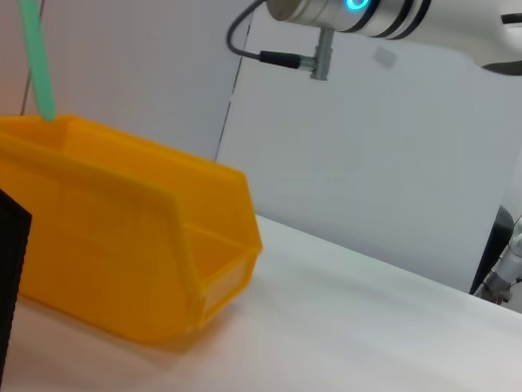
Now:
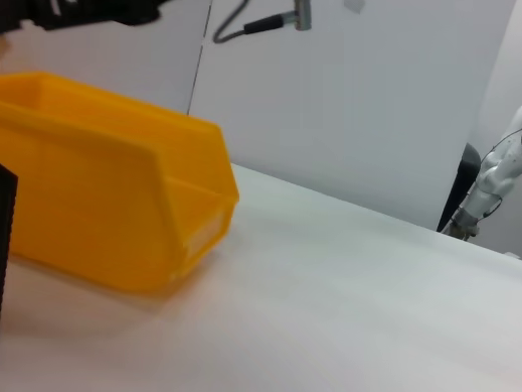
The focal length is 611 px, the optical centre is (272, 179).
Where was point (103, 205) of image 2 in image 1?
[120, 249]
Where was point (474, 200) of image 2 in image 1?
[506, 263]
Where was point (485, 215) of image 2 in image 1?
[518, 280]
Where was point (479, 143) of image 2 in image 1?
[512, 206]
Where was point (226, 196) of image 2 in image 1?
[249, 246]
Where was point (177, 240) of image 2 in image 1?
[195, 289]
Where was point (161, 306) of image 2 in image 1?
[175, 360]
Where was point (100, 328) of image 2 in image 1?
[109, 380]
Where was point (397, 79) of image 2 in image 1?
[428, 134]
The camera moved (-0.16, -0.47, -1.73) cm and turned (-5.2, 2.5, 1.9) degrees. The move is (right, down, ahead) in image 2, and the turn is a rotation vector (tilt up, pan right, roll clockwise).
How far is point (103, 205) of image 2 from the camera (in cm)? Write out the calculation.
In image 1: (120, 249)
Lens distortion: small
With the camera's turn undone = (120, 249) rotated by (5.2, -2.5, -1.9) degrees = (94, 199)
Parallax in x = 94 - 103 = -9 px, too small to triangulate
Depth by eye ≈ 44.5 cm
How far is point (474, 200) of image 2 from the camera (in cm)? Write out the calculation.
In image 1: (506, 263)
Lens distortion: small
With the camera's turn undone = (506, 263) rotated by (5.2, -2.5, -1.9) degrees = (476, 199)
Parallax in x = 476 - 474 = 2 px, too small to triangulate
Depth by eye ≈ 201.0 cm
